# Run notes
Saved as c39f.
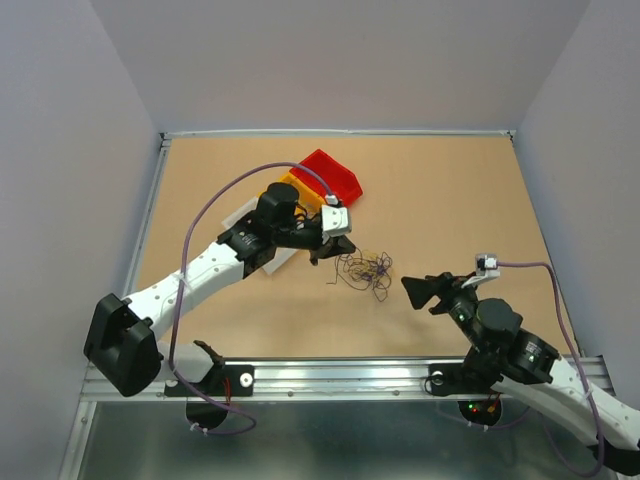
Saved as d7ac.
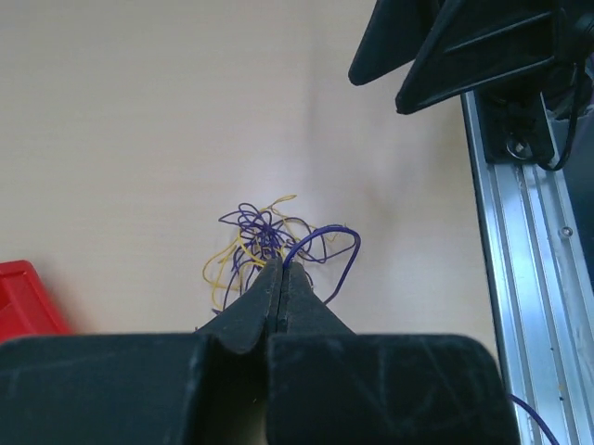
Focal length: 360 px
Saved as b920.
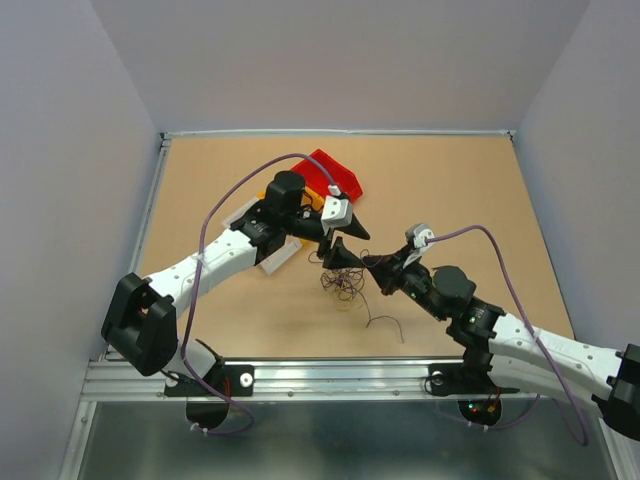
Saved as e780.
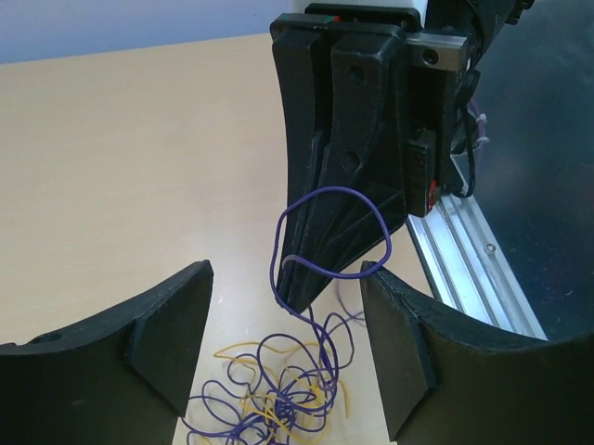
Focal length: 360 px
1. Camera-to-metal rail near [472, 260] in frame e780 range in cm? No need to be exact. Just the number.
40
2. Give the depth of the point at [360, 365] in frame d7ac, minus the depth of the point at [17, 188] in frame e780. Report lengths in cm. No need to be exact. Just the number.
-41
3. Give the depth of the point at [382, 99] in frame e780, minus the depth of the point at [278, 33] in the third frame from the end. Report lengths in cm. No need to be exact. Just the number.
-36
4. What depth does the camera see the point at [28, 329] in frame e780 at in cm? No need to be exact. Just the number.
36
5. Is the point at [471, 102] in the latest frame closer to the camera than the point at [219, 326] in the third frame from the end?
No
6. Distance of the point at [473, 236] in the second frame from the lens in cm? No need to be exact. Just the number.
37
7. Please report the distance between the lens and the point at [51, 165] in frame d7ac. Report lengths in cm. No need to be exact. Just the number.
43
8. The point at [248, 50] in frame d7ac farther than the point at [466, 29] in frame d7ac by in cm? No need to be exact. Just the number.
30
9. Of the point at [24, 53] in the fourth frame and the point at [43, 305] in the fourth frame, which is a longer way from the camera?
point at [24, 53] in the fourth frame
